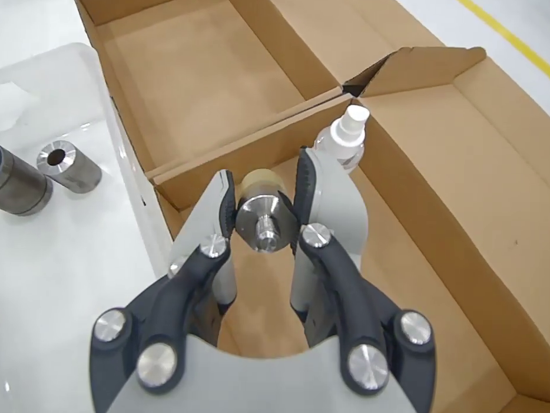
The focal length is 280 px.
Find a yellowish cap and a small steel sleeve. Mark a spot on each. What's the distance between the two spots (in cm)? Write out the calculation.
Yellowish cap: at (261, 210), depth ≈ 10.6 cm
Small steel sleeve: at (70, 164), depth ≈ 26.6 cm
Difference across the image ≈ 18.9 cm
Depth difference = 26.6 - 10.6 = 16.0 cm
Distance = √(difference across the image² + depth difference²) = √(18.9² + 16.0²) = 24.8 cm
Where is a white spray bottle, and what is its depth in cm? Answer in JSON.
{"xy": [345, 139], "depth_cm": 20.1}
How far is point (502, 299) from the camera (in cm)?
21.9
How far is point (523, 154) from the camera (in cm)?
34.4
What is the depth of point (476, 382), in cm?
23.8
